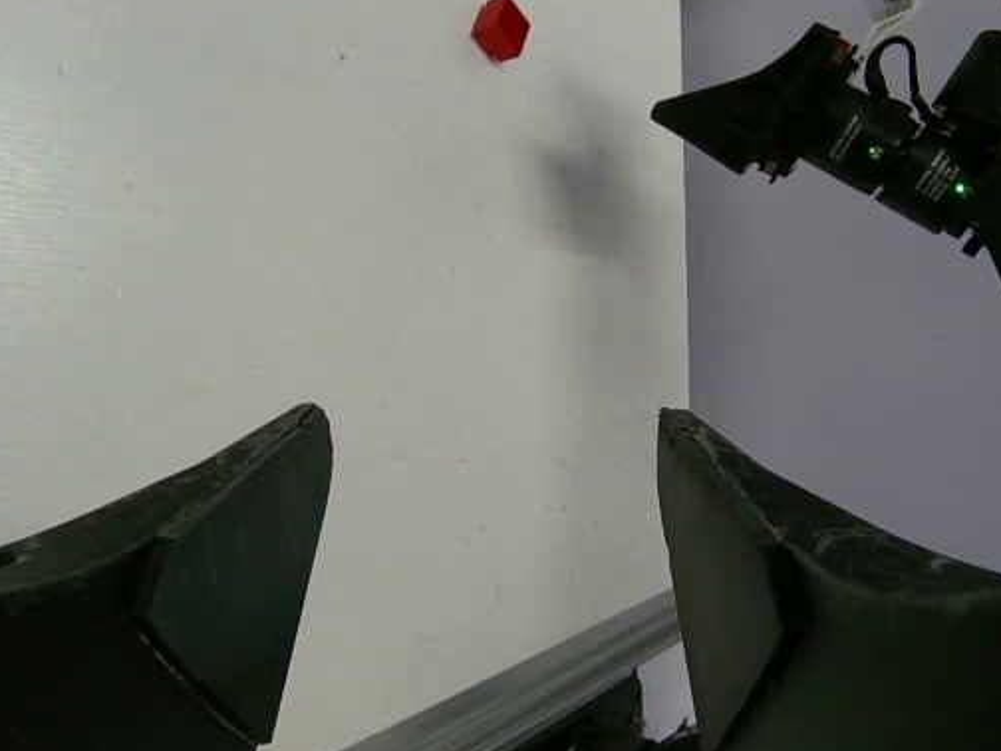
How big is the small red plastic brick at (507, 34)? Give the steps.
Physical size: about 4.0 cm
Edge pixels: (482, 8), (522, 49)
Size in the image = sqrt((522 - 482)^2 + (49 - 8)^2) = 57 px
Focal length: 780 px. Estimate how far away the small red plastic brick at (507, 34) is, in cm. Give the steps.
Depth = focal length * physical size / size in the image = 780 * 4.0 / 57 = 54.7 cm
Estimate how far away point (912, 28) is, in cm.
74.0
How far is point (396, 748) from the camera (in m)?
0.48
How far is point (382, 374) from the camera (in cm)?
47.7
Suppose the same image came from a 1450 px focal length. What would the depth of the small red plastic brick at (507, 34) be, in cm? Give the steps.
Depth = focal length * physical size / size in the image = 1450 * 4.0 / 57 = 101.8 cm
